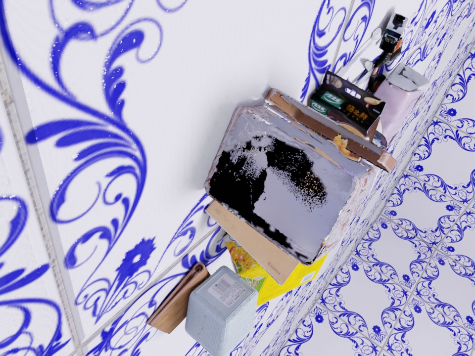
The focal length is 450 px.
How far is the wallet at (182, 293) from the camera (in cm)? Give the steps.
Edge pixels: (206, 269), (157, 329)
Actual size ≈ 12.2 cm
Apparent size = sqrt((206 - 157)^2 + (329 - 269)^2) = 77 px
Depth = focal length * actual size / apparent size = 450 * 12.2 / 77 = 71.3 cm
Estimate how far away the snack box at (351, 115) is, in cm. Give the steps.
Edge pixels: (308, 99), (386, 142)
Actual size ≈ 14.7 cm
Apparent size = sqrt((386 - 308)^2 + (142 - 99)^2) = 89 px
Depth = focal length * actual size / apparent size = 450 * 14.7 / 89 = 74.3 cm
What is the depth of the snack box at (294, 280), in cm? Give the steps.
Edge pixels: (230, 252), (324, 261)
Actual size ≈ 20.6 cm
Apparent size = sqrt((324 - 230)^2 + (261 - 252)^2) = 94 px
Depth = focal length * actual size / apparent size = 450 * 20.6 / 94 = 98.6 cm
